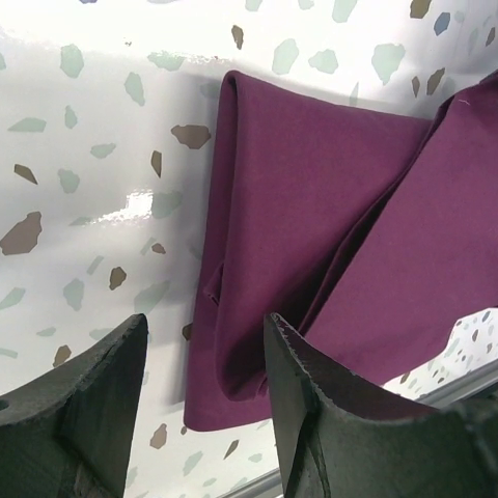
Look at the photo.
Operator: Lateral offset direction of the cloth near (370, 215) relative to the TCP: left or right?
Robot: Hmm, right.
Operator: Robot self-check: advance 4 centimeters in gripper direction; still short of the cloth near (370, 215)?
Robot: Yes.
